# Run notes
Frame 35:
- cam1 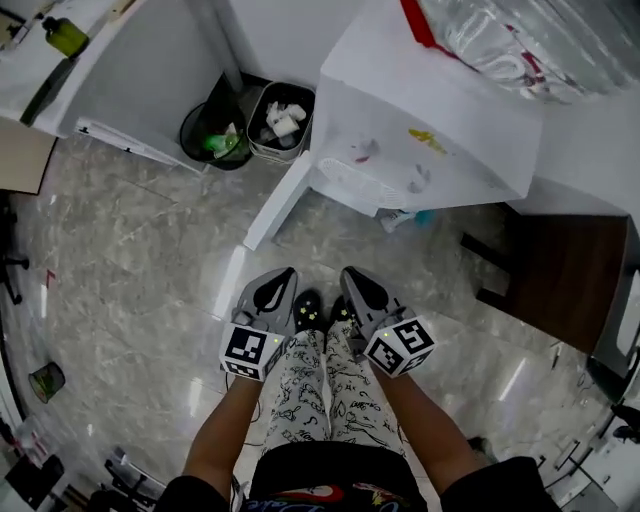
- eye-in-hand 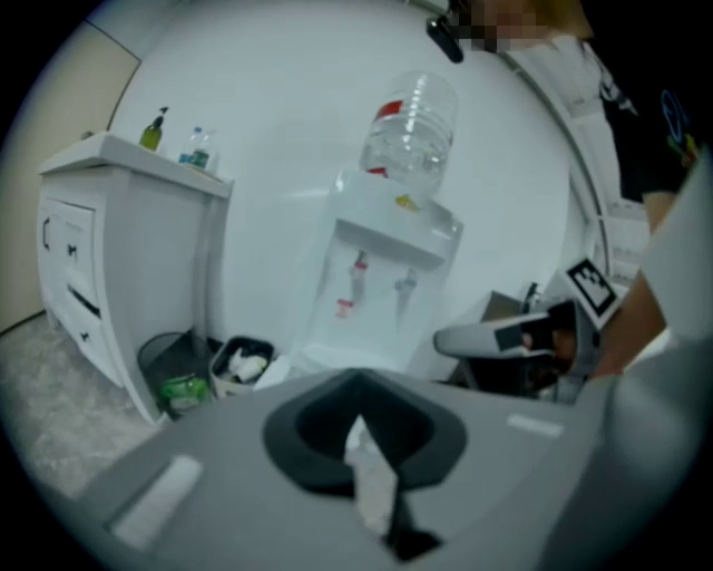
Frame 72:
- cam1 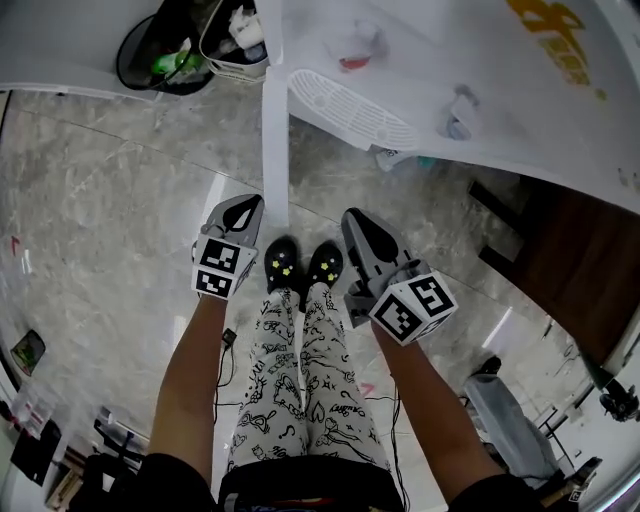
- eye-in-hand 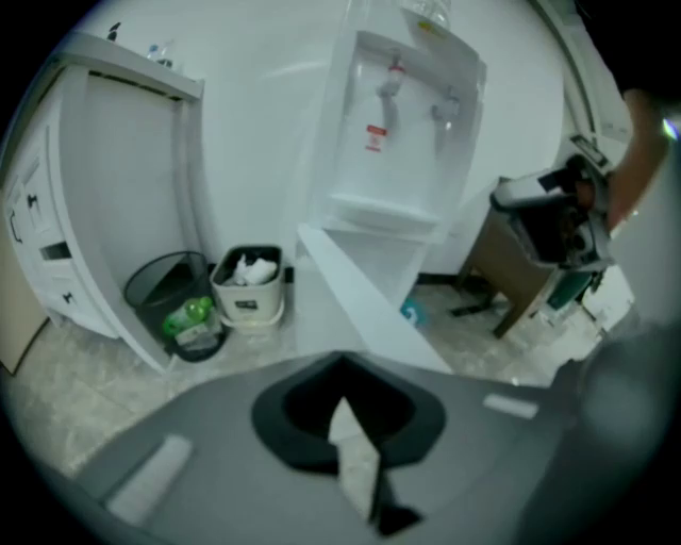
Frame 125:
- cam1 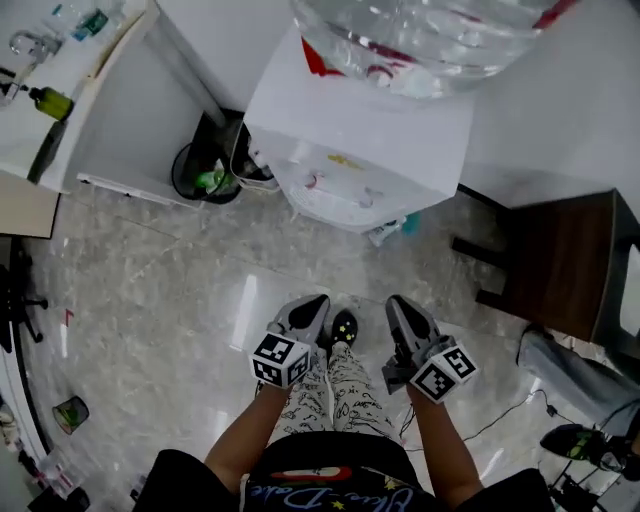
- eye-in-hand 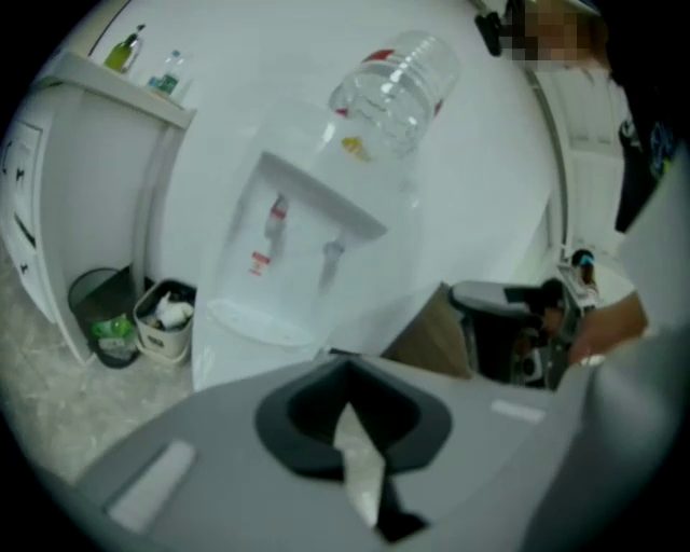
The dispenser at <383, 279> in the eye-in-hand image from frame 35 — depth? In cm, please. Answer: 36.8cm.
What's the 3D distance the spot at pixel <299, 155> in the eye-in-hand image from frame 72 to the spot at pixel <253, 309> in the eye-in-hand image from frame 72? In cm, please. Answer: 50.6cm.
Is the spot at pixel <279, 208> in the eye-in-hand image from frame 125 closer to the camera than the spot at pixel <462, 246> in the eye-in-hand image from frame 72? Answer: Yep.
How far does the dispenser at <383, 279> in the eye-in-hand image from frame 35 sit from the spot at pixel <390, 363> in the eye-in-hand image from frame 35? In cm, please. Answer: 22.2cm.
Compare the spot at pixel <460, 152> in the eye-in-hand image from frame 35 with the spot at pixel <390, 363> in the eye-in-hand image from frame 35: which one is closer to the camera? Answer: The spot at pixel <390, 363> in the eye-in-hand image from frame 35.
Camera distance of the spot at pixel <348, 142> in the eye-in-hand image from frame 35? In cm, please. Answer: 53.3cm.
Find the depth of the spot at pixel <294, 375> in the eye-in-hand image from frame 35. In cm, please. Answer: 36.4cm.
